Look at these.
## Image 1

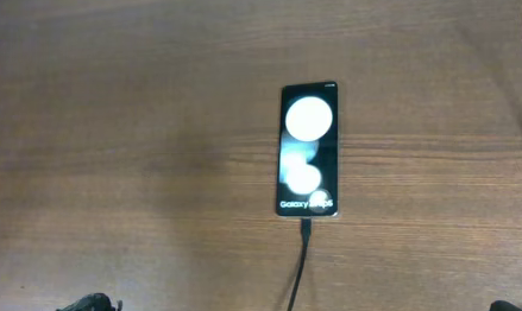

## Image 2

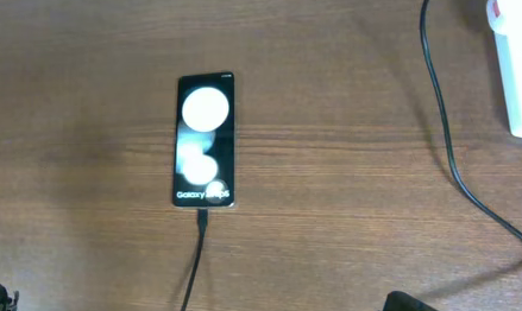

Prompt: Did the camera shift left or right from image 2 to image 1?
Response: Left

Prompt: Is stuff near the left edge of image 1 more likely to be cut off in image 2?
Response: Yes

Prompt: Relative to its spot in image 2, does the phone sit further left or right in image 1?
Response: Right

